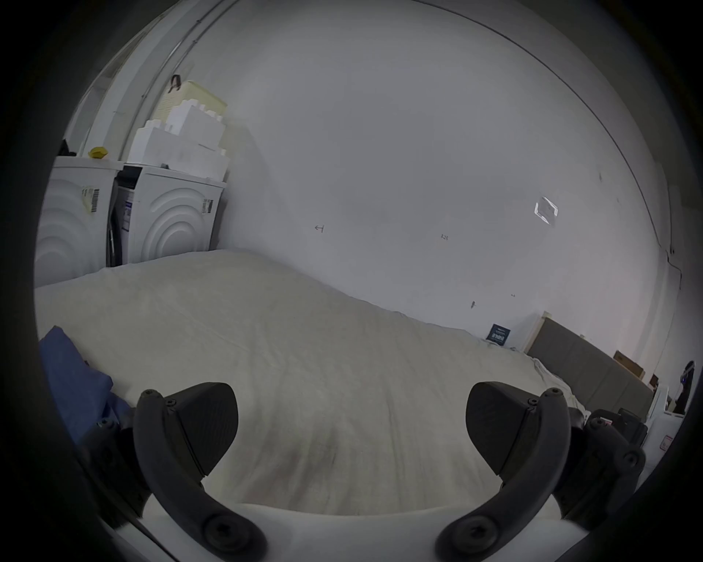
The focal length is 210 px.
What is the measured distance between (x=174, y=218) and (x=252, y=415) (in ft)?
2.945

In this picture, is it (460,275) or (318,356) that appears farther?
(460,275)

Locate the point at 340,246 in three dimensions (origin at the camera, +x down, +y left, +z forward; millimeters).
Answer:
(-186, 61, 1080)

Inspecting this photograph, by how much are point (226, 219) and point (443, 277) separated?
1.321 m

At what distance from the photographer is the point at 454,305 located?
1105mm

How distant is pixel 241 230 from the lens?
1097 mm

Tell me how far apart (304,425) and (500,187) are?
4.579ft

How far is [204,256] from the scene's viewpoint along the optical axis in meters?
0.746

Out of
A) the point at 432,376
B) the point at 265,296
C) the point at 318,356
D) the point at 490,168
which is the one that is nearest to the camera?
the point at 318,356

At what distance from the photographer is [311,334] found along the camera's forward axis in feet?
1.799

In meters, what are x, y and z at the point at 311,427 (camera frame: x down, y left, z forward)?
(0.237, 0.065, 0.280)

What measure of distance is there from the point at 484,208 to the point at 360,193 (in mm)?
702

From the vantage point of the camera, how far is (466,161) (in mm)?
924

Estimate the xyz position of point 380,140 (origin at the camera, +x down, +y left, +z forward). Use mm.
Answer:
(-753, -150, 936)

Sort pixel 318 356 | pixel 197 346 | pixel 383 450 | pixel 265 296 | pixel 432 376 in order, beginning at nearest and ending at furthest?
pixel 383 450 < pixel 197 346 < pixel 318 356 < pixel 432 376 < pixel 265 296

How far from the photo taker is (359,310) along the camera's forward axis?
0.869 m

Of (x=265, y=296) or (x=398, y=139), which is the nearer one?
(x=265, y=296)

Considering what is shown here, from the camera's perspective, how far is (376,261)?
108.3 cm

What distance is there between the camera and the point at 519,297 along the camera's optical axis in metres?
1.065

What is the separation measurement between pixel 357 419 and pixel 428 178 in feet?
3.593

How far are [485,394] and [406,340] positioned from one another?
0.707m

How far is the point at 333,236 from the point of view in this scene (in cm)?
107.1
